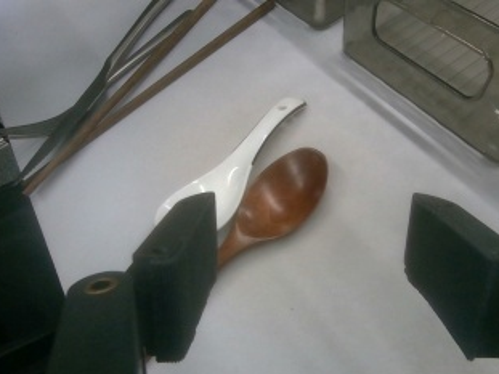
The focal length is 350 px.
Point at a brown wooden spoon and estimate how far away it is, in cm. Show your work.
Pixel: (281, 196)
Endpoints: (249, 188), (291, 230)
Span in pixels = √((291 - 249)² + (230 - 188)²) = 59 px
Physical span ≈ 3.5 cm
Distance = focal length · physical span / span in pixels = 350 · 3.5 / 59 = 20.8 cm
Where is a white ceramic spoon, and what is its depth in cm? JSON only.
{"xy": [225, 180], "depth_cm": 21.4}
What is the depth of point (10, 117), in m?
0.278
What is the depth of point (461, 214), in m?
0.086
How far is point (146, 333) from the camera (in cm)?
6.9
